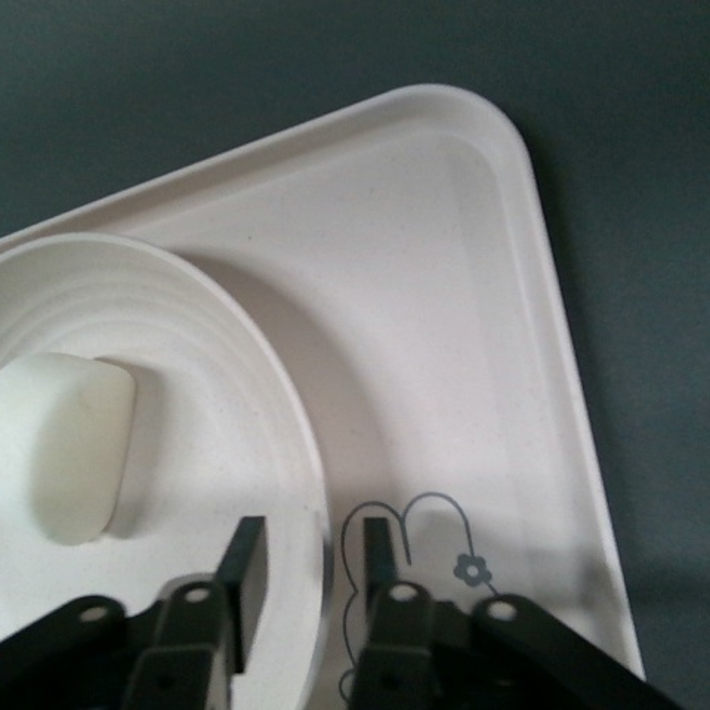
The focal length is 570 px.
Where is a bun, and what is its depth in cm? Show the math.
Position in the image: (55, 444)
Opposite edges: (28, 527), (62, 353)
Apparent span = √((62 − 28)² + (527 − 353)²) = 177 px
True span ≈ 5.4 cm
Depth = focal length × true span / apparent span = 570 × 5.4 / 177 = 17.4 cm
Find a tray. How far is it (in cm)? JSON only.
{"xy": [453, 296], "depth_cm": 17.1}
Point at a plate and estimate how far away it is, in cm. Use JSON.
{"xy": [218, 428], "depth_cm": 19.3}
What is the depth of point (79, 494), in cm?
18.0
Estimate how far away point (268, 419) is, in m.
0.186
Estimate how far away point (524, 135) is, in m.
0.168
